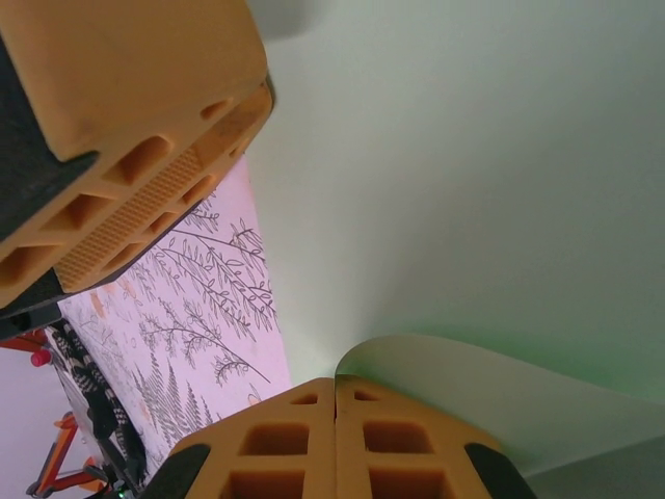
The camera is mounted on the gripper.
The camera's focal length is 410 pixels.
Query: The paper located at 468,156 to the surface at 473,137, how far (cm)? Return JSON.
Result: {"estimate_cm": 0.3}
Query: camera to the surface at 60,336 longer than camera to the surface at 262,417? Return JSON.
Result: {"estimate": true}
Query: Would you say the paper located at 468,156 lies more than 12 centimetres from where the camera is? Return JSON.
Result: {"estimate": false}
Query: Next, the distance between the surface at 559,85 and the surface at 60,336. Answer in cm. Return JSON.
Result: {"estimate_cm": 43.9}
Query: Camera-to-surface at 49,103 range (cm)? Return JSON.
Result: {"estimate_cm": 4.3}
Query: The surface at 163,193 is less than 6 centimetres from camera, true? Return JSON.
Result: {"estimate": false}
Query: What depth does the camera see the surface at 402,383 at (cm)? Return JSON.
Result: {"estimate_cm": 8.3}
